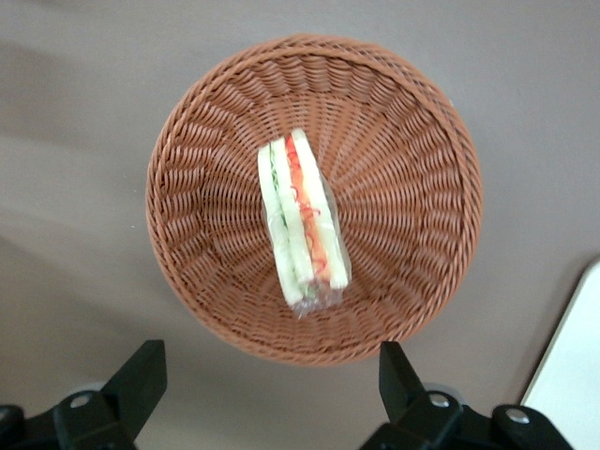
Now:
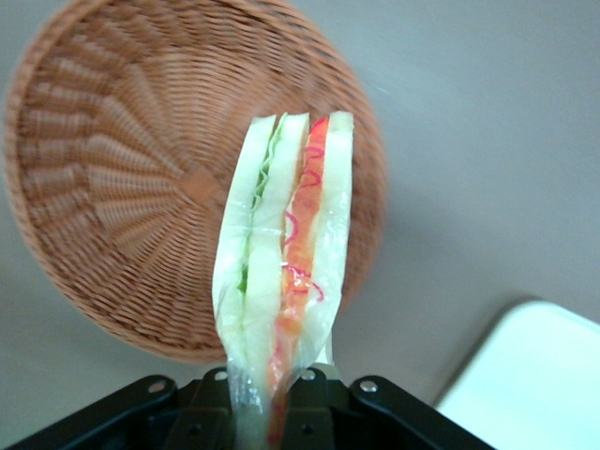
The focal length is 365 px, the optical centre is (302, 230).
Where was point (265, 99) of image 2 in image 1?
[356, 125]
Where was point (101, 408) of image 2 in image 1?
on the gripper
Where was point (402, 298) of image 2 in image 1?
[492, 274]
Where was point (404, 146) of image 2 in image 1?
[475, 144]
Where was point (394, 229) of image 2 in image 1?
hidden
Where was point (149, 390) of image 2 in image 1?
on the gripper
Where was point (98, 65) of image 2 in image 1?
[216, 123]
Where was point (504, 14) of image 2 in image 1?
[542, 23]
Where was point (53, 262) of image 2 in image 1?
[196, 297]
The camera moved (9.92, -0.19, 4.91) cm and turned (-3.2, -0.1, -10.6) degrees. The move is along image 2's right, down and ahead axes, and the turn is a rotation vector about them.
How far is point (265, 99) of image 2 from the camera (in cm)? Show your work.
Same point in image 1: (356, 125)
Lens distortion: small
Corrected for the turn = (356, 125) rotated by (3.2, 0.1, 10.6) degrees = (378, 115)
Parallax in x = 378 − 265 = 113 px
Pixels from centre = 378 − 302 = 76 px
Depth = (focal length × move right − pixels from centre × move ahead) / parallax = (365 × 9.92 − 76 × 4.91) / 113 = (3620.8 − 373.16) / 113 = 3247.64 / 113 = 28.7 cm
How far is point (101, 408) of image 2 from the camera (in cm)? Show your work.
Same point in image 1: it moves with the camera, so can't triangulate
Depth ≈ 10.0 cm
